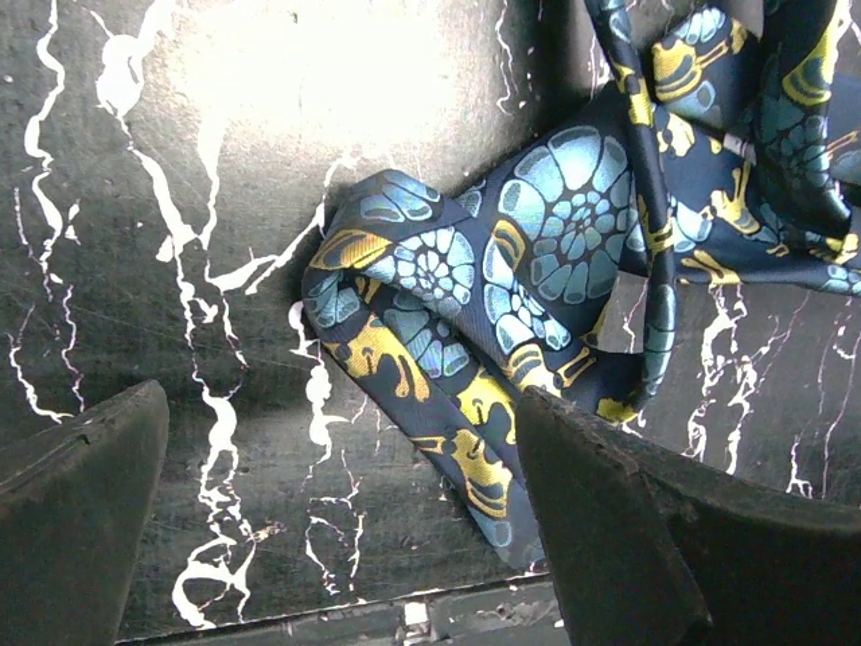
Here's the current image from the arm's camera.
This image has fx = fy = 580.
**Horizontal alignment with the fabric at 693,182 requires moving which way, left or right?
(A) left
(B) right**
(B) right

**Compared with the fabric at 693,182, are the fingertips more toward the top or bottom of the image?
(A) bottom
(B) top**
(A) bottom

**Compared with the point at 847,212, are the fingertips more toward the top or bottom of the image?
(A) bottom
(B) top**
(A) bottom

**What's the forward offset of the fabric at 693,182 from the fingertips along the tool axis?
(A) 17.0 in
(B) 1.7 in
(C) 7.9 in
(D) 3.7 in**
(D) 3.7 in

